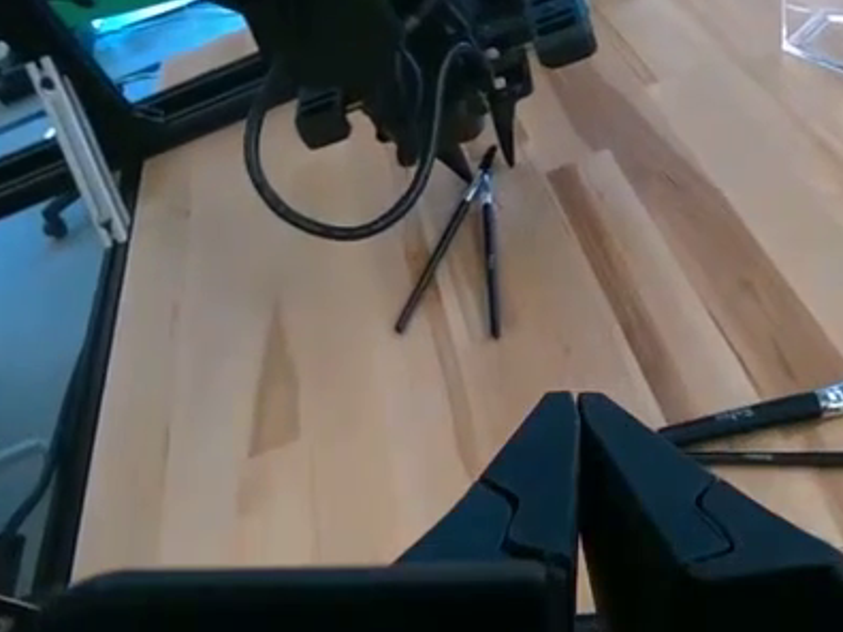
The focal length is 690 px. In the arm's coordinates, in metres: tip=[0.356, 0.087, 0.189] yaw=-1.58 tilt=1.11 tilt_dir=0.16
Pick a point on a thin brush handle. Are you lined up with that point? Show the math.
Thin brush handle: at (792, 408)
Going straight down, the gripper lands: below the picture
Gap right in the picture ≈ 0.052 m
Gap up in the picture ≈ 0.106 m
Picture right, in the arm's axes = (cos(yaw), sin(yaw)) = (cos(-1.58), sin(-1.58)) = (-0.009, -1.000)
Picture up, in the arm's axes = (-sin(yaw), cos(yaw)) = (1.000, -0.009)
Move = gap right × picture right + gap up × picture up = 0.052 × (-0.009, -1.000) + 0.106 × (1.000, -0.009) = (0.106, -0.053) m
Goal = tip + move = (0.356, 0.087) + (0.106, -0.053) = (0.462, 0.034) m
Distance to move = √(0.106² + (-0.053)²) = 0.119 m
Lined up (within 0.02 m)? 0.119 ≥ 0.02, so no
